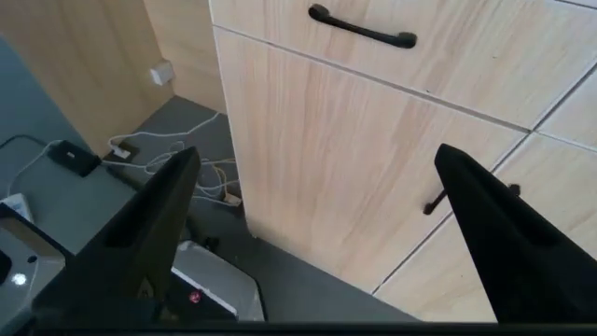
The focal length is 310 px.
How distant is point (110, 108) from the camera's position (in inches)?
50.72

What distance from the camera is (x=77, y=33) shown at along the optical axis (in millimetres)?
1054

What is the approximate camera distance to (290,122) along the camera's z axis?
55.9 cm

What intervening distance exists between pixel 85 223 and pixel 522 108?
138.1 centimetres

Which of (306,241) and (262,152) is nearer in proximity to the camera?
(262,152)

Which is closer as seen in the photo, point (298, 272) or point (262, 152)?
point (262, 152)

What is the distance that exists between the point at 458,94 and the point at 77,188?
4.636 feet

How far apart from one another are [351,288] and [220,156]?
74.3 cm

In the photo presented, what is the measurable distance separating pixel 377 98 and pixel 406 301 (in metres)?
0.839

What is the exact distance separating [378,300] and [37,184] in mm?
1417

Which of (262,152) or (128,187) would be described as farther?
(128,187)

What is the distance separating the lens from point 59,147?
1.325 m

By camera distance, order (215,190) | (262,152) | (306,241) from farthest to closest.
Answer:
(215,190) → (306,241) → (262,152)

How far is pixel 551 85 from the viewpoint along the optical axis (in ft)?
1.033

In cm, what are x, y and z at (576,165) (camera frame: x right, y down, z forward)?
(35.0, -0.2, 37.7)

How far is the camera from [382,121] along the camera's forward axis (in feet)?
1.481

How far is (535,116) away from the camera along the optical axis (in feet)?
1.139

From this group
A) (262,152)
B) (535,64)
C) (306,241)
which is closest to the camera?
(535,64)

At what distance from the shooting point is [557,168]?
39.1 cm

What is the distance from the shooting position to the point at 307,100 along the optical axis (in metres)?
0.493

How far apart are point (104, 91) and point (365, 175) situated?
1.163m

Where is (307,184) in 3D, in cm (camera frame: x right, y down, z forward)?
(2.5, 4.0, 71.3)

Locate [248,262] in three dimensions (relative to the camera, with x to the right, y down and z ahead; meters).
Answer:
(-0.169, 0.337, 1.078)
